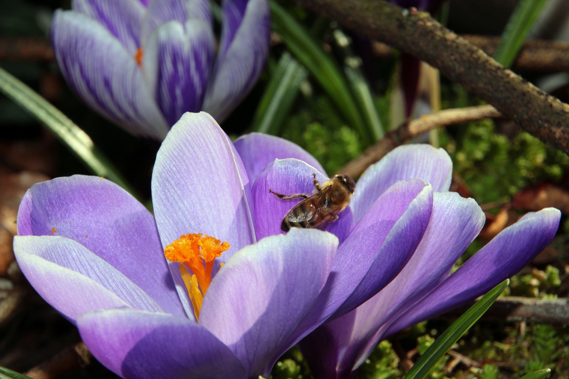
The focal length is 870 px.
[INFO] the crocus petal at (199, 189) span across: 1.5 cm
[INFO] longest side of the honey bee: 1.4 cm
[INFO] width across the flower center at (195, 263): 0.9 cm
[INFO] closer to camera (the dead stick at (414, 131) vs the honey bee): the honey bee
